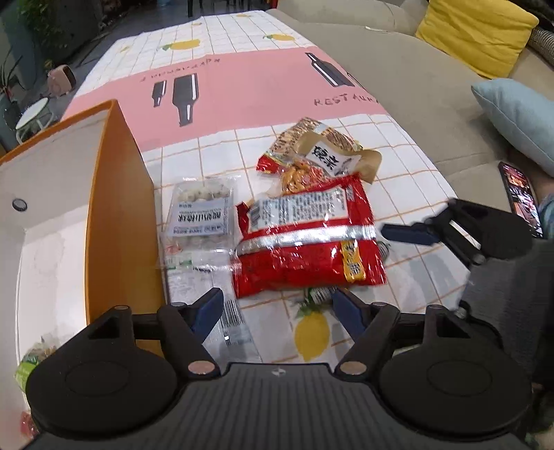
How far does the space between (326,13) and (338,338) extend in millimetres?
994

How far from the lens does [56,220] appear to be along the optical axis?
22.8cm

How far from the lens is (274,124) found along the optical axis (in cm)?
31.8

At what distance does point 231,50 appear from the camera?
459 mm

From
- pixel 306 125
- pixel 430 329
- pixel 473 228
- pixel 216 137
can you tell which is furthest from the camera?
pixel 216 137

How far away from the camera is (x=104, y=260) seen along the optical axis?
0.110 m

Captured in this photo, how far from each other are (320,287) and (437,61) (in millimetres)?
786

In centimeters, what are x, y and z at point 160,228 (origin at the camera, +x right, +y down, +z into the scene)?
(-11.5, -0.3, 23.4)

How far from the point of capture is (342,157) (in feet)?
0.759

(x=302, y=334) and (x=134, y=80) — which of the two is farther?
(x=134, y=80)

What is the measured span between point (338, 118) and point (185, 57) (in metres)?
0.378

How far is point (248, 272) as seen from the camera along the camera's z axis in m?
0.203

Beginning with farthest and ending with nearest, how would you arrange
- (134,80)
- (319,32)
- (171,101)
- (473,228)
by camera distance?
(319,32), (134,80), (171,101), (473,228)

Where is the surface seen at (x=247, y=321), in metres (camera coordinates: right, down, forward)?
(-0.025, 0.072, 0.196)

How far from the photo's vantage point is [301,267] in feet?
0.596

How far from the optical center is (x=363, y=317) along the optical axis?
10.0 cm

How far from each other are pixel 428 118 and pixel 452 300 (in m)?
0.328

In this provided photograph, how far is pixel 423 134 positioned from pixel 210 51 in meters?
0.468

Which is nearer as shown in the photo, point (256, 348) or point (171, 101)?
point (256, 348)

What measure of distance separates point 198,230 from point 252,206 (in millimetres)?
49

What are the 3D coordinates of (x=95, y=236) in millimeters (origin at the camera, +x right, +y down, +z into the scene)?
(-91, 2, 105)

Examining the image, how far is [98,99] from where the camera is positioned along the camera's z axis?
0.369 m
